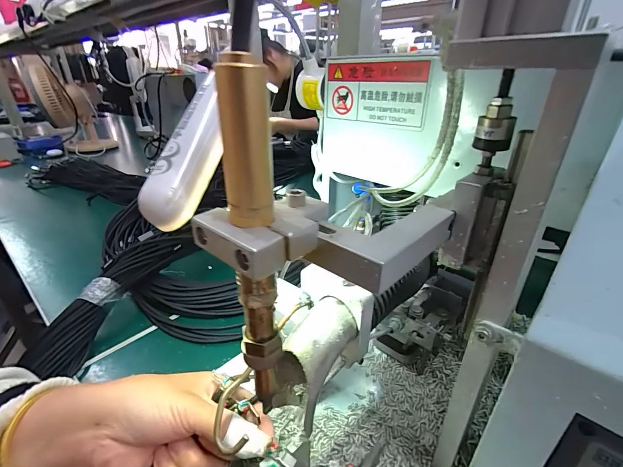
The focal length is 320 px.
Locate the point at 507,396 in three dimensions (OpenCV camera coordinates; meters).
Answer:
(0.098, 0.081, 0.158)

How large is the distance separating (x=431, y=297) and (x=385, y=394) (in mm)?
106

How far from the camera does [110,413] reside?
7.39 inches

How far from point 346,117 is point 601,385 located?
243 millimetres

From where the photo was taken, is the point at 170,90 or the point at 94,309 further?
the point at 170,90

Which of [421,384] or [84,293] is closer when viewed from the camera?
[421,384]

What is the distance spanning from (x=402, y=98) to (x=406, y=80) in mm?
13

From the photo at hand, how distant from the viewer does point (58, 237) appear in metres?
1.401

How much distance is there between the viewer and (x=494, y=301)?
0.153 metres

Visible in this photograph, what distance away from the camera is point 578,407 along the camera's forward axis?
136mm

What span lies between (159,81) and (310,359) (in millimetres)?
1443

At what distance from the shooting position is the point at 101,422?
0.187 metres

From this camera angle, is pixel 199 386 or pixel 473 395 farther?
pixel 199 386

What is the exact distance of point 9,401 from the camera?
201 millimetres

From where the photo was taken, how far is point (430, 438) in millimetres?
246

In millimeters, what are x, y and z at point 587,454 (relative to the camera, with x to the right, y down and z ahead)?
(139, 111, 158)

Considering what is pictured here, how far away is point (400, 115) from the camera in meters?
0.246

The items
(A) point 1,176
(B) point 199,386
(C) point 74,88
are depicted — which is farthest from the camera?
(C) point 74,88

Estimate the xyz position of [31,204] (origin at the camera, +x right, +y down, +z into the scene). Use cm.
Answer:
(-120.7, -12.5, 136.3)

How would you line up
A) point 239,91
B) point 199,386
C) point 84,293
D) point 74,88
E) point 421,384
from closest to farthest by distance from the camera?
point 239,91, point 199,386, point 421,384, point 84,293, point 74,88

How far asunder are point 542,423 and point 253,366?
0.455 ft

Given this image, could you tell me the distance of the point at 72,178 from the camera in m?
0.930

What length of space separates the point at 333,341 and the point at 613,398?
0.394 ft
